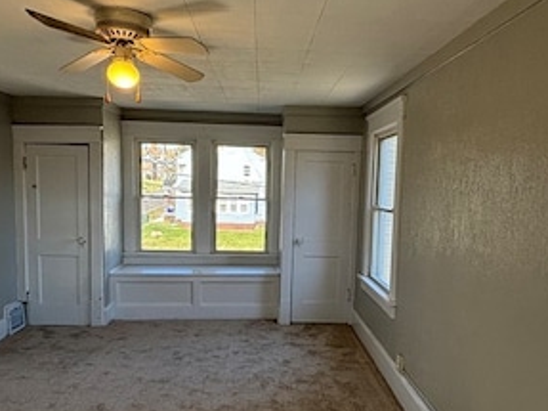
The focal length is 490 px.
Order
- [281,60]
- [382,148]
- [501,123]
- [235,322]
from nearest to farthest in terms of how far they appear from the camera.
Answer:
[501,123] → [281,60] → [382,148] → [235,322]

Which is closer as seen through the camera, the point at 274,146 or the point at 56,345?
the point at 56,345

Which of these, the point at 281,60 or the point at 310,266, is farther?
the point at 310,266

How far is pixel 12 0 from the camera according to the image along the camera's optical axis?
2.27 meters

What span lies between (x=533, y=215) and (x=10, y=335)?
473 centimetres

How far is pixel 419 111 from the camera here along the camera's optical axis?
10.4ft

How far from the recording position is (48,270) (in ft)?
16.6

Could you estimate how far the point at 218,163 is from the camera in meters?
5.74

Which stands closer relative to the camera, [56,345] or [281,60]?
[281,60]

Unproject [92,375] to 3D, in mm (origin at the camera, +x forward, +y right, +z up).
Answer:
(3812, -1404, -1340)

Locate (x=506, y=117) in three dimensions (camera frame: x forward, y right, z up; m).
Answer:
(2.00, 0.97, 0.36)

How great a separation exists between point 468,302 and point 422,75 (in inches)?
60.3

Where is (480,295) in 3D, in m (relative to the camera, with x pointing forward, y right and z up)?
(2.16, 0.95, -0.42)

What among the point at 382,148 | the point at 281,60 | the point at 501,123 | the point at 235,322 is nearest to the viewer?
the point at 501,123

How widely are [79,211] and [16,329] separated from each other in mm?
1300

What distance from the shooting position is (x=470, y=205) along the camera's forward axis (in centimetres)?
230

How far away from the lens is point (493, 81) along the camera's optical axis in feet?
6.94

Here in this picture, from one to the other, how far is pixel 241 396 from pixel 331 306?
6.63 feet

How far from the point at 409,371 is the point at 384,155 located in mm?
2005

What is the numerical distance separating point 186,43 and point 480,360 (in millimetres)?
2043

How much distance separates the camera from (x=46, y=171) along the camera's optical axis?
499 centimetres

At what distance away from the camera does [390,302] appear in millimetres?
3629

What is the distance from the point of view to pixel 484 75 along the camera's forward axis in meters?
2.21
